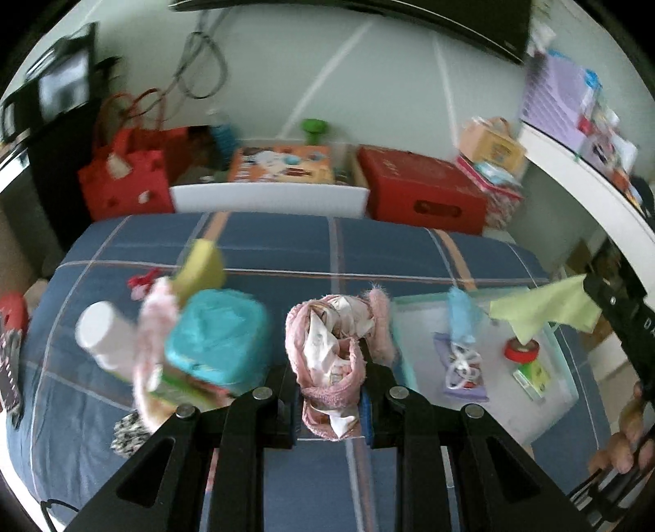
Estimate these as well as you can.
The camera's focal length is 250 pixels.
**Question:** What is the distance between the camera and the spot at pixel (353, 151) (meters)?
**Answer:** 0.682 m.

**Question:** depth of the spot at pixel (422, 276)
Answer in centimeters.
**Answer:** 37.8 cm.

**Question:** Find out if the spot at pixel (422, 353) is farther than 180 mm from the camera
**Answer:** Yep.

